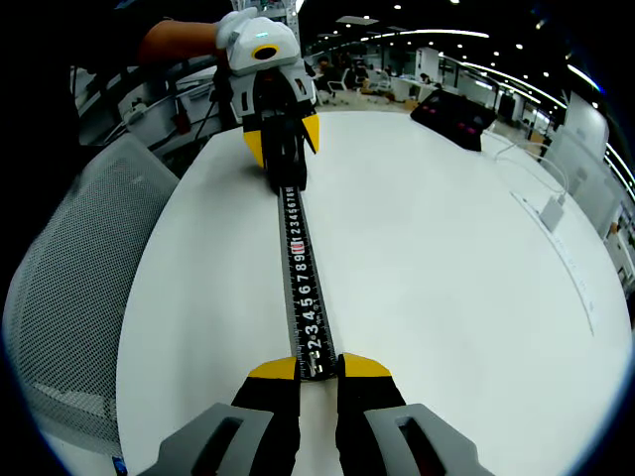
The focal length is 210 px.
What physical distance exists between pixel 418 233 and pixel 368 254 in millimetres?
58

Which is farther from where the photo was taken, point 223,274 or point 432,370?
point 223,274

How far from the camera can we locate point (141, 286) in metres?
0.166

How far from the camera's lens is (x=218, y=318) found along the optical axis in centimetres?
14.6

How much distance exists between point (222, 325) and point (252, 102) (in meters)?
0.241

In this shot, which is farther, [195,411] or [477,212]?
[477,212]

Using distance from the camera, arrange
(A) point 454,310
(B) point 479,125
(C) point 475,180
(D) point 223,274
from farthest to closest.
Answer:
(B) point 479,125, (C) point 475,180, (D) point 223,274, (A) point 454,310

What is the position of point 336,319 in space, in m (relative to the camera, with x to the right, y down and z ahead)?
(0.012, 0.047, 0.142)

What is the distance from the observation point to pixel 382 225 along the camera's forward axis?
19.6cm

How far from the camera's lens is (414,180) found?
0.240 meters

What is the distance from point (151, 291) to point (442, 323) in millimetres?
266

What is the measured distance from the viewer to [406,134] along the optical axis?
0.360 metres

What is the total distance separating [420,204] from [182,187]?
0.358 meters

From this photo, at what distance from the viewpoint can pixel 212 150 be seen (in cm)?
38.9

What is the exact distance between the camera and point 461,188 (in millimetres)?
228

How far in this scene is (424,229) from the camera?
0.620ft

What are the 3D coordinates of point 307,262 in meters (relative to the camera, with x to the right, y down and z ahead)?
(-0.010, 0.008, 0.165)
